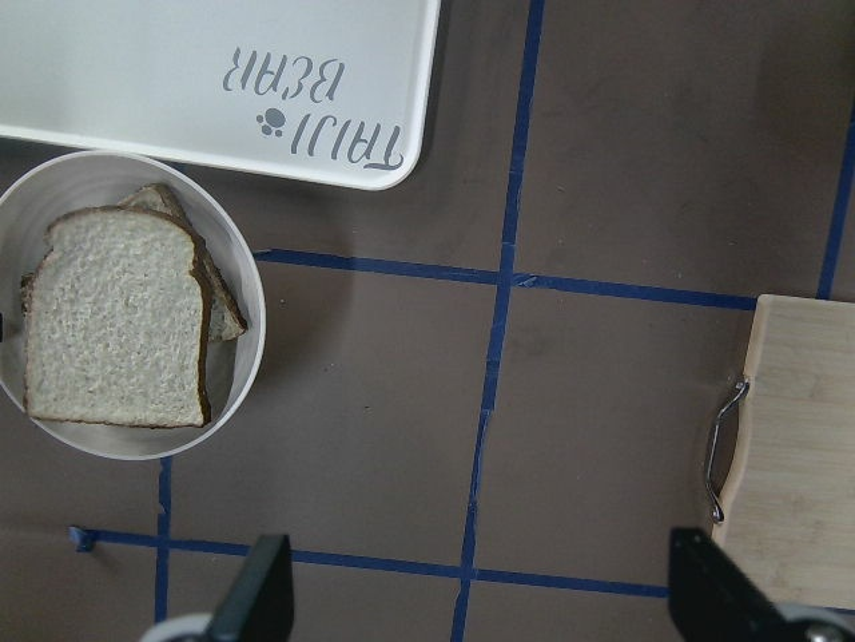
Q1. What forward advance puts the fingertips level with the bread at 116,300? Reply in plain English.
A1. 9.8 inches in the pointing direction.

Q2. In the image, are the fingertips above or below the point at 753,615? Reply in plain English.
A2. In the image, the fingertips are above the point at 753,615.

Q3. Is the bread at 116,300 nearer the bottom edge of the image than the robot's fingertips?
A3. No.

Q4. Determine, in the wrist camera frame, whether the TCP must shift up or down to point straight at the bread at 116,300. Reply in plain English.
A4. Up in the wrist-cam view.

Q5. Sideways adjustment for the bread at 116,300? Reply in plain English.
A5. Around 8.5 inches left.

